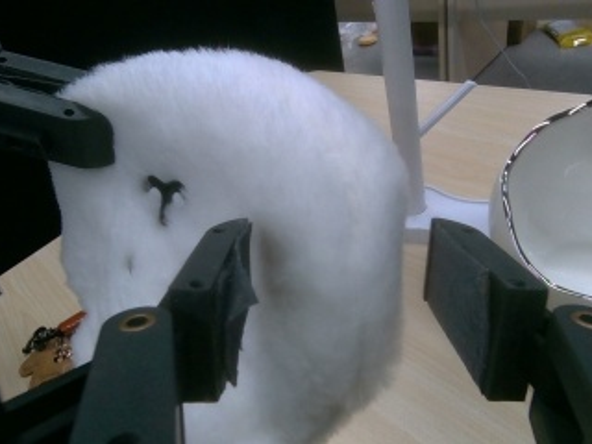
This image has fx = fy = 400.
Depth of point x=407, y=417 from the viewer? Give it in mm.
Estimated at 228 millimeters.
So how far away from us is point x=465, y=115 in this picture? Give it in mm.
About 449 millimeters from the camera.
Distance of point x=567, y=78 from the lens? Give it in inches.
62.6 inches.
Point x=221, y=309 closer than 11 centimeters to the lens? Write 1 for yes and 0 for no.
1
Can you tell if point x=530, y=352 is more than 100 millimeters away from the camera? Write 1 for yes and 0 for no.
0
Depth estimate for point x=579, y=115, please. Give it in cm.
Looks like 20.7 centimeters.
